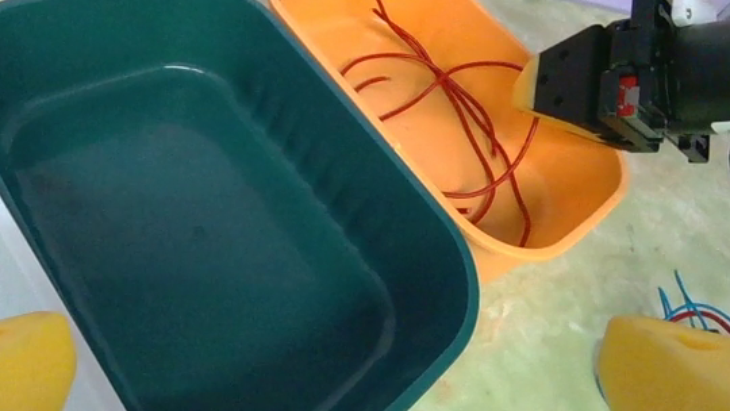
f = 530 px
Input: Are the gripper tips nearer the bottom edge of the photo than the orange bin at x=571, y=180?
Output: Yep.
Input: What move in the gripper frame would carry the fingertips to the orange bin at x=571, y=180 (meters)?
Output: 0.159 m to the right, 0.127 m down, 0.238 m forward.
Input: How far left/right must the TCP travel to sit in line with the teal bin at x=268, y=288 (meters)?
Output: 0.035 m to the left.
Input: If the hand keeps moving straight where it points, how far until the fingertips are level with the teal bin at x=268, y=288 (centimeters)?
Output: Around 12.9 cm.
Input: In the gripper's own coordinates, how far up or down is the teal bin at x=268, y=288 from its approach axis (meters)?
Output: 0.123 m down.
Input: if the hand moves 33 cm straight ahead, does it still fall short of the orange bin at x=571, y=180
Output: Nope.
